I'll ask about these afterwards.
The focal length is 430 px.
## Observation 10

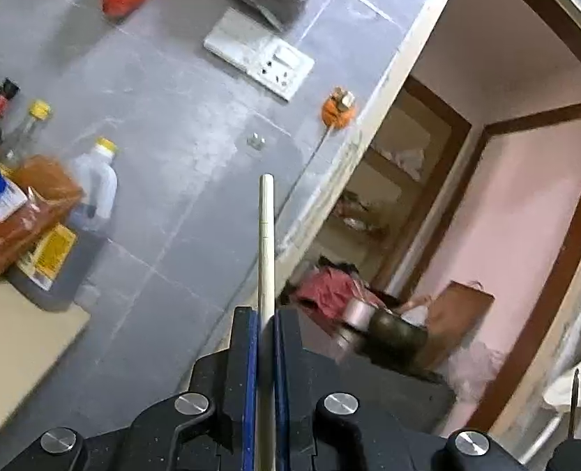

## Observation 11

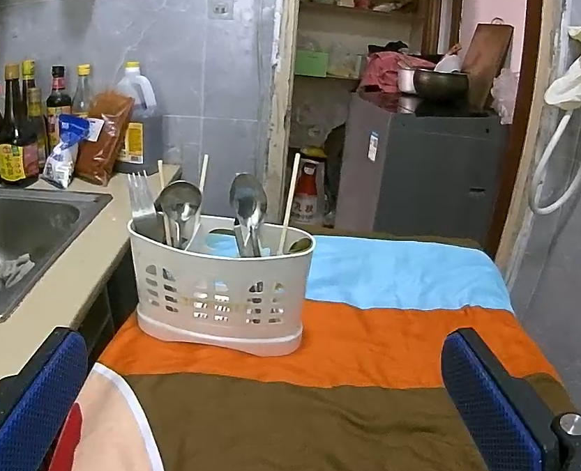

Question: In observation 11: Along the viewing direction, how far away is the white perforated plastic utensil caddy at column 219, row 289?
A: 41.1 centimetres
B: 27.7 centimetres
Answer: A

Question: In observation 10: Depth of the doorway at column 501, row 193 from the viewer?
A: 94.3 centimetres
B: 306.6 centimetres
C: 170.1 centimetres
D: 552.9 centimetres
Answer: C

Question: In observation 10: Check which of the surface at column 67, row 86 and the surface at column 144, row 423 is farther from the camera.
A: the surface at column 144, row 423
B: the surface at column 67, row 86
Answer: B

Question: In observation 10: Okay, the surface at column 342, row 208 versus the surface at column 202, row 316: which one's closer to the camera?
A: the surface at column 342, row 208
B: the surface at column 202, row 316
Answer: B

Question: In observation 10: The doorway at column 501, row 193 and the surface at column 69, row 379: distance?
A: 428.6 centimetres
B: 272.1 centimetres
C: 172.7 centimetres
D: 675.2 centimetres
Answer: C

